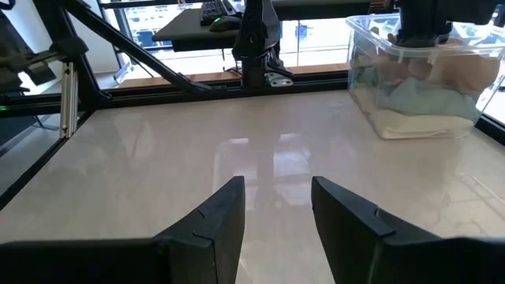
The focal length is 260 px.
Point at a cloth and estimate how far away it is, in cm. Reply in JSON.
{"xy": [418, 98], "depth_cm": 37.2}
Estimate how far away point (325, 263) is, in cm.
24.8
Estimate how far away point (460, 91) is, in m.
0.360
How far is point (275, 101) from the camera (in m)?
0.541
